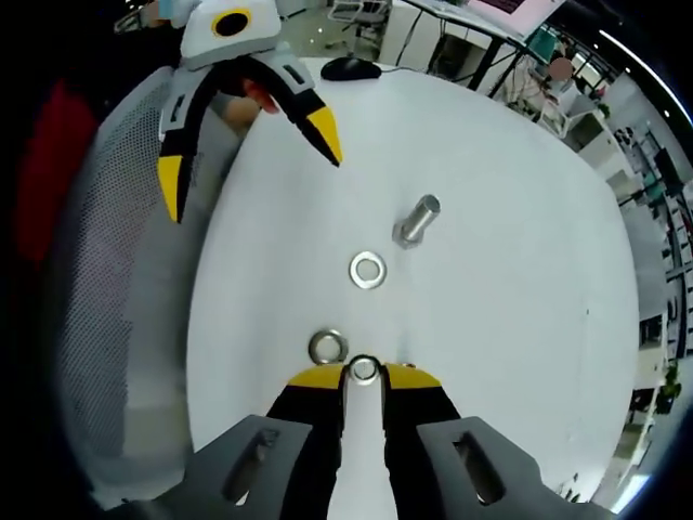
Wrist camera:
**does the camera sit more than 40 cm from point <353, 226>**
no

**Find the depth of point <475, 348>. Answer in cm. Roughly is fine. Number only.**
21

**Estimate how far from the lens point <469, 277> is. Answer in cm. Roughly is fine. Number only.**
23

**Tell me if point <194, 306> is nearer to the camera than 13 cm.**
no

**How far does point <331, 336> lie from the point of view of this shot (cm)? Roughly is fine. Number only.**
20

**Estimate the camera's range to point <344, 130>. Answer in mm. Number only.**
265

